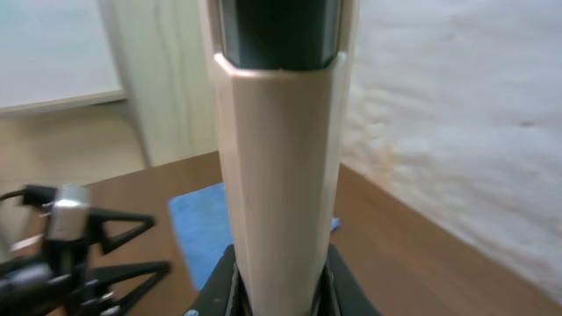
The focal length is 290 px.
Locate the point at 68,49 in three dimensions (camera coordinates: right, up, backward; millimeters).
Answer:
(-839, 439, -1135)

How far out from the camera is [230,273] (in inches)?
2.96

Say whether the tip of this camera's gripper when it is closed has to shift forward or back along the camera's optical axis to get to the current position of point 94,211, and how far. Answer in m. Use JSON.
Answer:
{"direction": "forward", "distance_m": 0.257}

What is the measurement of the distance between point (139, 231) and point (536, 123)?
595 millimetres

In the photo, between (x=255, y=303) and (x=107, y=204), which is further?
(x=107, y=204)

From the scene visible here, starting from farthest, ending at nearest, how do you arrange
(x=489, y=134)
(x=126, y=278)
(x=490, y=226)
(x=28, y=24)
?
(x=28, y=24), (x=490, y=226), (x=489, y=134), (x=126, y=278)

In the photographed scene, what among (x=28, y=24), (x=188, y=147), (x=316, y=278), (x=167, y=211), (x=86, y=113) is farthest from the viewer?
(x=188, y=147)

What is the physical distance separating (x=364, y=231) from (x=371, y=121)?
0.274m

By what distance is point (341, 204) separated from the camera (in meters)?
0.678

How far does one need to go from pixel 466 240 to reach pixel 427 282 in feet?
0.484

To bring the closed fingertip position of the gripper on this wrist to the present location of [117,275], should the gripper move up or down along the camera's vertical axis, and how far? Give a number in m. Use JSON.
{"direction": "down", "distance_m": 0.083}

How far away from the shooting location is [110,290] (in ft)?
0.940

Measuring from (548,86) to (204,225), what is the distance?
2.103 feet

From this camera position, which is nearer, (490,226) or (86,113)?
(490,226)

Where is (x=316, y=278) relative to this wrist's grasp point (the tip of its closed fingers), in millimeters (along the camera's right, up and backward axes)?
(10, -1, 22)

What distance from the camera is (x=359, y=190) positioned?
2.379 feet

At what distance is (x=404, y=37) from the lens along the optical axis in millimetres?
586

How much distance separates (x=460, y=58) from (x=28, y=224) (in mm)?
971

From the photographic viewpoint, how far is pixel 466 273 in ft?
1.637

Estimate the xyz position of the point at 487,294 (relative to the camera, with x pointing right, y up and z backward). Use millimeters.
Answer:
(337, -218, -462)

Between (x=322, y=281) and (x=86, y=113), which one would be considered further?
(x=86, y=113)

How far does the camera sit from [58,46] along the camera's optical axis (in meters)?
1.114

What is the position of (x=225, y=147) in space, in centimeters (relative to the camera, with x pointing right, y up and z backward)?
(-1.1, 0.3, -6.1)

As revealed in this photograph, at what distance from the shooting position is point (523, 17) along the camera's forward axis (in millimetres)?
415

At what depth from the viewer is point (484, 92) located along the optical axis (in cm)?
47.9

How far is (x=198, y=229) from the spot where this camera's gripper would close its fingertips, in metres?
0.562

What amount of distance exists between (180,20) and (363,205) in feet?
3.843
